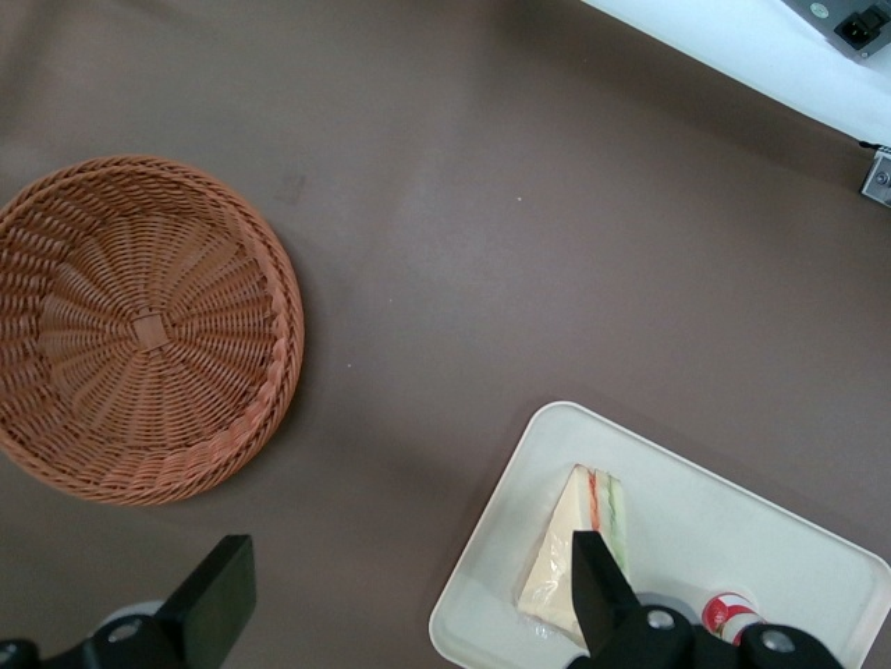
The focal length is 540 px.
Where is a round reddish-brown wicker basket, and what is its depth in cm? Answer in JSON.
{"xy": [153, 312], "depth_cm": 49.2}
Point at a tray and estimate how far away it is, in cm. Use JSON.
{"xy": [706, 537], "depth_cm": 50.4}
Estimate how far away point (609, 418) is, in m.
0.506
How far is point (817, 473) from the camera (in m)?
0.507
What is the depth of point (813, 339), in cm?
50.7
